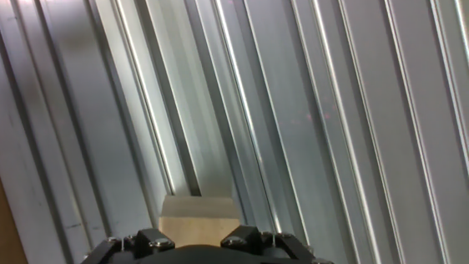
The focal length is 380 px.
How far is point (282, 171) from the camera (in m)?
0.329
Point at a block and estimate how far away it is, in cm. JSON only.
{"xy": [198, 219], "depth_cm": 27.1}
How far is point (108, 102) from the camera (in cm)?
32.0
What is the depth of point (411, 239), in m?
0.337
